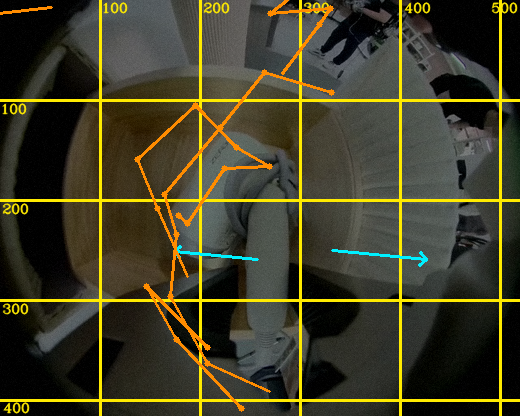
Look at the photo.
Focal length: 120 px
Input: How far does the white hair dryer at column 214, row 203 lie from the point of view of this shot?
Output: about 88 mm
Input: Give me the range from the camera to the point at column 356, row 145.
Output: about 81 mm
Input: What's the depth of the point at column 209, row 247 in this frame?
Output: about 92 mm
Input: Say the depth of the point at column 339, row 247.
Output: about 95 mm
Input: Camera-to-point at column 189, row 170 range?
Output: about 153 mm
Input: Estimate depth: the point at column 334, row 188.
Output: about 104 mm
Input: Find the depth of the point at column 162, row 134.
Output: about 141 mm
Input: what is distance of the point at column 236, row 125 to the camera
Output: about 130 mm
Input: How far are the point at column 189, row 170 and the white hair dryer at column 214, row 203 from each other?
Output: about 104 mm
